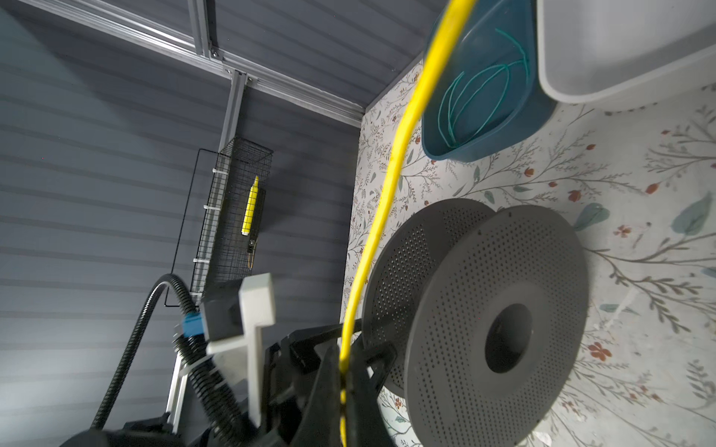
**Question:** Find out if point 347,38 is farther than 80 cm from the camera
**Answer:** no

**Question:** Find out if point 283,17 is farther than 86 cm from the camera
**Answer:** no

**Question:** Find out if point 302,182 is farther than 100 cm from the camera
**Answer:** no

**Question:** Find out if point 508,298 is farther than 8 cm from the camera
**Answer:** yes

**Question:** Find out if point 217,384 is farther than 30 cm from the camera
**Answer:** no

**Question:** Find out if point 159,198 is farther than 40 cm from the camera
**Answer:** yes

